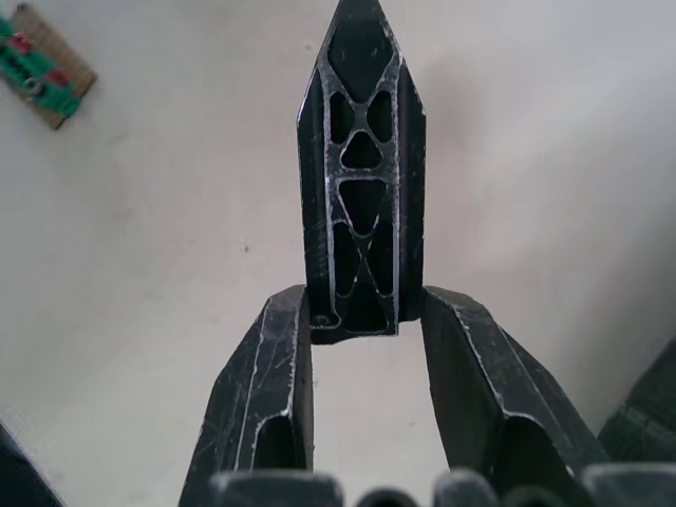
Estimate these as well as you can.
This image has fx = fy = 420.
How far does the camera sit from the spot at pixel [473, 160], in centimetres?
Approximately 12.6 cm.
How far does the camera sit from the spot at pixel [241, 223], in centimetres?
Approximately 14.0 cm.
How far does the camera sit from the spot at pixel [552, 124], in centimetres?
Approximately 12.2 cm.
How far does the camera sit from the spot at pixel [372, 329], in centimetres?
Approximately 8.9 cm.
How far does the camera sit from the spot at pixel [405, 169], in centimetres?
Approximately 8.4 cm.
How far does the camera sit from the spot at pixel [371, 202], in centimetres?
Approximately 8.5 cm.
